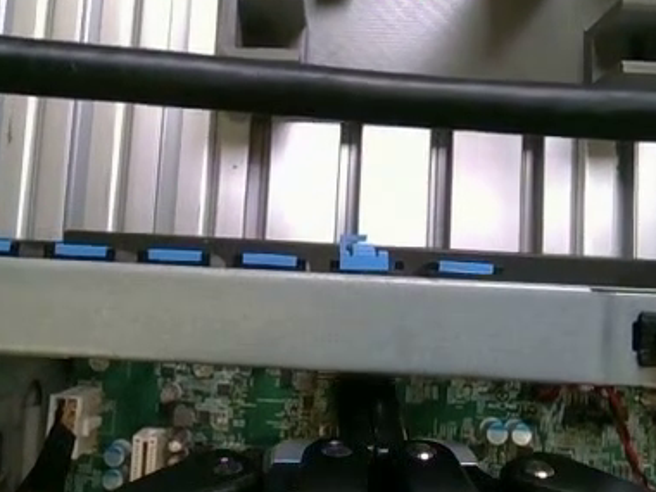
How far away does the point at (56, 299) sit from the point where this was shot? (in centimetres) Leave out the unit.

11.7

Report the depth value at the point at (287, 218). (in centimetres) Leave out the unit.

29.2

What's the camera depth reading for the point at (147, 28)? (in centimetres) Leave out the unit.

29.6

